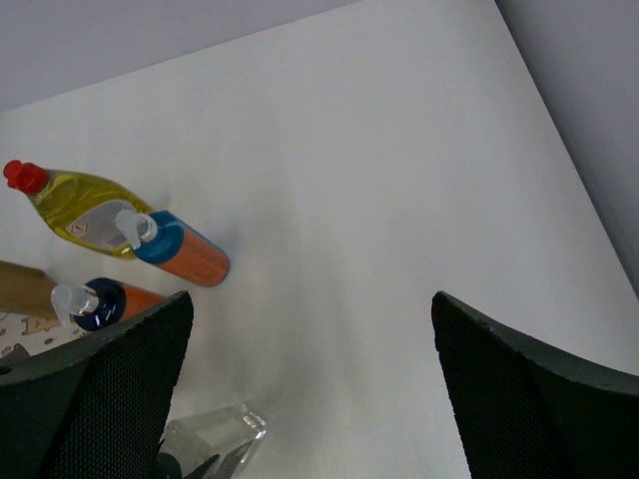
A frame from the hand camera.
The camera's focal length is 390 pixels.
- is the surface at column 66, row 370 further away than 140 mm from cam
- nope
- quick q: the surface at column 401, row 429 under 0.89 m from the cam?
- yep
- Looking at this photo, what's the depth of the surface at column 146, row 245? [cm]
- 38.5 cm
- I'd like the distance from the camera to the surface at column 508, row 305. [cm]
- 44.3 cm
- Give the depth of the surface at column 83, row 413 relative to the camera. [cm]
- 7.8 cm
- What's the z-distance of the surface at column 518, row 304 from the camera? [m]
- 0.442 m
